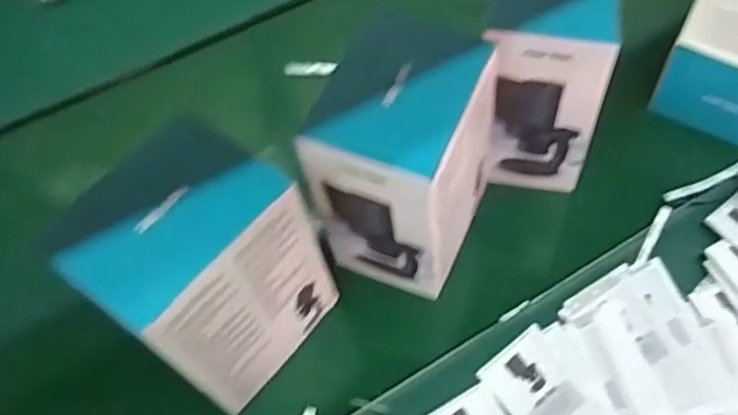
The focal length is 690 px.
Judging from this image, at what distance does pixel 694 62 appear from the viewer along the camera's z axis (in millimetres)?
720

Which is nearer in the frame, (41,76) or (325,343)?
(325,343)

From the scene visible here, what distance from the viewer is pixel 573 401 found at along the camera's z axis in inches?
24.30

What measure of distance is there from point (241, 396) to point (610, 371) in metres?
0.348

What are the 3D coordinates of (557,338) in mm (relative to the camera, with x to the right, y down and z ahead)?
(187, 129, 649)

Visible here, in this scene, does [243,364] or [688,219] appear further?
[688,219]

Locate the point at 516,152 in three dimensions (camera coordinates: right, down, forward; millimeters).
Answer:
(161, -59, 730)

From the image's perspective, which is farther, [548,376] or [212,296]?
[548,376]

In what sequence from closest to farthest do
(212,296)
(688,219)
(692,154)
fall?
1. (212,296)
2. (688,219)
3. (692,154)

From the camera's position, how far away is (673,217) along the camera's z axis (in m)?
0.718

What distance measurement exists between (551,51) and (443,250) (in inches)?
8.49

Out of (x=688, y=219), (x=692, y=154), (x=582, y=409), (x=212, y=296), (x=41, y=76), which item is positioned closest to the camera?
(x=212, y=296)

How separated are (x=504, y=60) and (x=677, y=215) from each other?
285mm

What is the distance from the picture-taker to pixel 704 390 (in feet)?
1.937

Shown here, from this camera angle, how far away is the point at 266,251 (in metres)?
0.549

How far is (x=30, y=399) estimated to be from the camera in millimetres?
740

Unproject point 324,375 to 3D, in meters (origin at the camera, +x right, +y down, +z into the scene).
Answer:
(-0.048, 0.193, 0.788)

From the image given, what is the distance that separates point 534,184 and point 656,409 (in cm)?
28.4

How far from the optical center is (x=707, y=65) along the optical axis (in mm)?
715

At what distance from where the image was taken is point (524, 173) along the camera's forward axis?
29.40 inches

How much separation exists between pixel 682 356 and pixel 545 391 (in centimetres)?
13.5

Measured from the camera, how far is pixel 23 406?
2.436 feet

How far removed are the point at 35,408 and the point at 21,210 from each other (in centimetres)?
28.5
